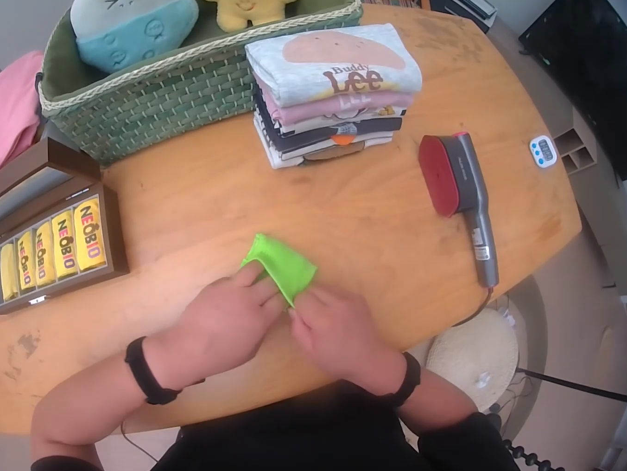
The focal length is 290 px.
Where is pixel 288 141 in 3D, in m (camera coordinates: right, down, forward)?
(-0.028, -0.111, 0.322)

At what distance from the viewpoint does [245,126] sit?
38.7 cm

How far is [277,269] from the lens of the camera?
1.039 feet

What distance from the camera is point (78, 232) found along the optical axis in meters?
0.279

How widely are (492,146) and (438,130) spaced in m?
0.147

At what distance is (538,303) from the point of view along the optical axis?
53.63 inches

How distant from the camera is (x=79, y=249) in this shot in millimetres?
276

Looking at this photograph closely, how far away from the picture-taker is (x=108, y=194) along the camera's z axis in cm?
30.5

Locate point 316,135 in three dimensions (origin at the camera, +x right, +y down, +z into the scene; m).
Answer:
(0.005, -0.120, 0.326)

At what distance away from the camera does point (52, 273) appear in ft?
0.865

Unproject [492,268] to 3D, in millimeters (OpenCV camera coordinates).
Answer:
(288, 47, 387)

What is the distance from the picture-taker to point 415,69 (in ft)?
0.903

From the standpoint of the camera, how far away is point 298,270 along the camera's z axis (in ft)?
1.074

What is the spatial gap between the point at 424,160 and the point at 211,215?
0.325 metres

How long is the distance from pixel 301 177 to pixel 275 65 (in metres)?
0.179
